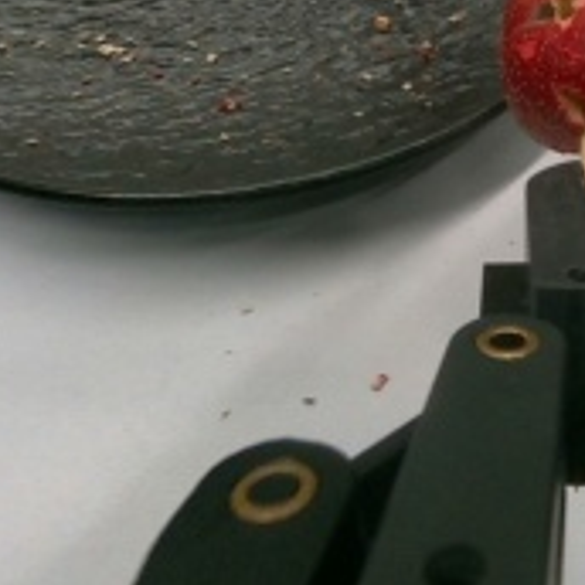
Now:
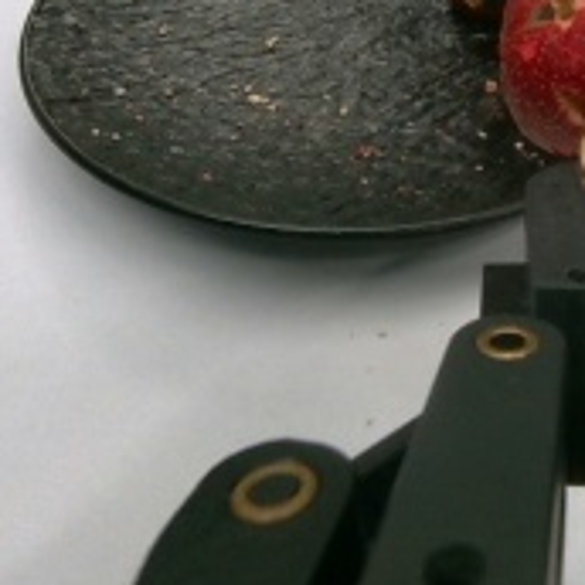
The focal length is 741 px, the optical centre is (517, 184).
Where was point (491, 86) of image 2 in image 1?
[383, 27]
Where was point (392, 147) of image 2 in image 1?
[263, 97]
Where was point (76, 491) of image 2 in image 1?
out of view
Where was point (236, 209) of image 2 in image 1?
[60, 176]
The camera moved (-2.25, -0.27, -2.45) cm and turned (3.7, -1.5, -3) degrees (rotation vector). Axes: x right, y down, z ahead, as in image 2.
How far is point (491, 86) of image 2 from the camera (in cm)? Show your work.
Match in image 1: (383, 27)
Lens distortion: small
With the camera's turn undone = (383, 27) rotated by (-3.7, 1.5, 3) degrees = (411, 71)
Shift in x = 411 - 491 = -80 px
Pixels from centre = 411 - 517 = -106 px
Depth = (focal length * move right - pixels from centre * move ahead) / shift = (741 * (-2.25) - (-106) * (-2.45)) / (-80) = (-1667.25 - 259.7) / (-80) = -1926.95 / (-80) = 24.1 cm
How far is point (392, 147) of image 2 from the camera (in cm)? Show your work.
Match in image 1: (263, 97)
Lens distortion: small
With the camera's turn undone = (263, 97) rotated by (-3.7, 1.5, 3) degrees = (290, 133)
Shift in x = 290 - 392 = -102 px
Pixels from centre = 290 - 517 = -227 px
Depth = (focal length * move right - pixels from centre * move ahead) / shift = (741 * (-2.25) - (-227) * (-2.45)) / (-102) = (-1667.25 - 556.15) / (-102) = -2223.4 / (-102) = 21.8 cm
